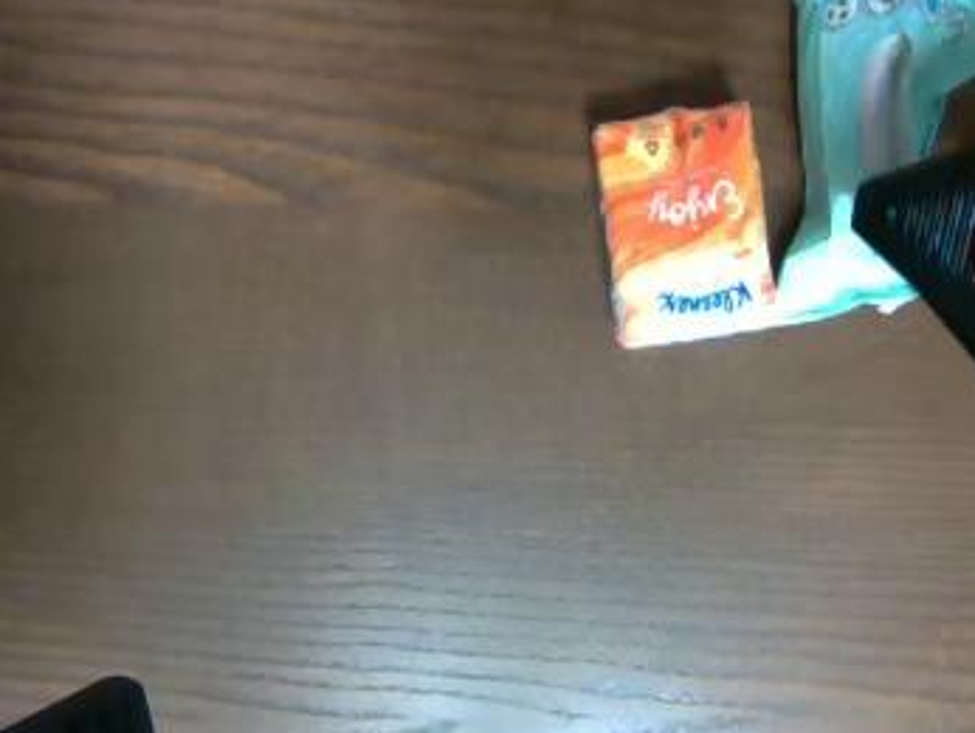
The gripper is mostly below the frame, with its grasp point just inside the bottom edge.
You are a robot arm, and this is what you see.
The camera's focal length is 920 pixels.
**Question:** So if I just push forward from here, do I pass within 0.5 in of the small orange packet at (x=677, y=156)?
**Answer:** no

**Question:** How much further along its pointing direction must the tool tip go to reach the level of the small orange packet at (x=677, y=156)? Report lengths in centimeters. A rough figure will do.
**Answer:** 23 cm

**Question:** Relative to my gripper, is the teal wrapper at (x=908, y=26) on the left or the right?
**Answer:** right

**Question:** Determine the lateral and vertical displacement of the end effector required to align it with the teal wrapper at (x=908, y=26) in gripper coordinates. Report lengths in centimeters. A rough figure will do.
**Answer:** right: 10 cm / up: 5 cm

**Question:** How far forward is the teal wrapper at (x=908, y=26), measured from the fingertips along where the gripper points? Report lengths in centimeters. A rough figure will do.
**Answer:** 24 cm

